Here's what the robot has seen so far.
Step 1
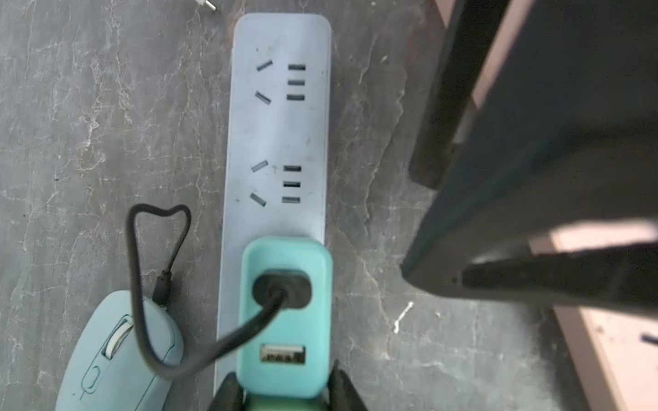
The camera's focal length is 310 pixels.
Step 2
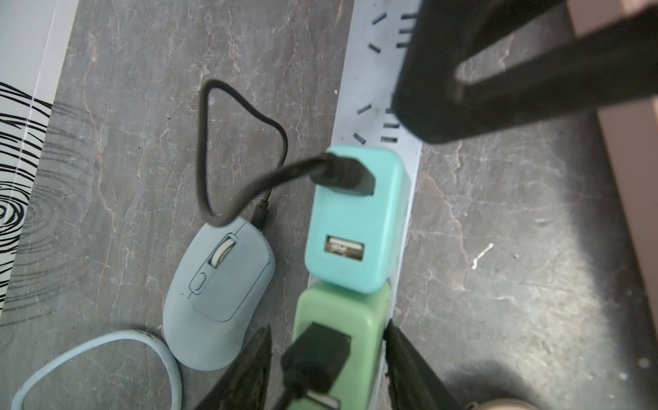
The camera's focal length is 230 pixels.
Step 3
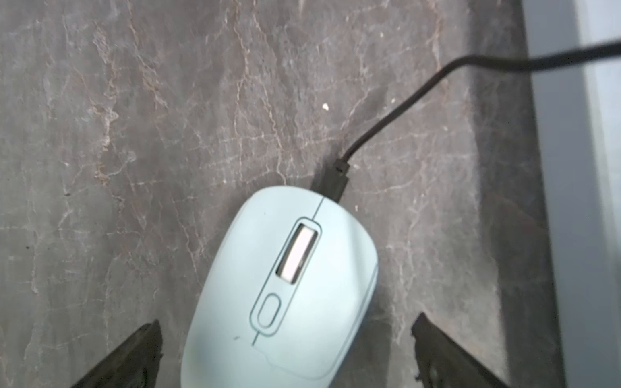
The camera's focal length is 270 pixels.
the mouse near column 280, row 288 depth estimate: 93mm.
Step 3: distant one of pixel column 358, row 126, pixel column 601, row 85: Pixel column 358, row 126.
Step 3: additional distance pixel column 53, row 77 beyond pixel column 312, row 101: 25mm.
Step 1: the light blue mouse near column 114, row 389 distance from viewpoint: 141mm.
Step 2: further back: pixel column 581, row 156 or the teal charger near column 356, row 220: Pixel column 581, row 156.
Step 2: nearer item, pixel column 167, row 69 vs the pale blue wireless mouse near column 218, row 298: The pale blue wireless mouse near column 218, row 298.
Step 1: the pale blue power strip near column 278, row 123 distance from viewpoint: 126mm.
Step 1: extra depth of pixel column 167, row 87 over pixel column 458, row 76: 102mm.
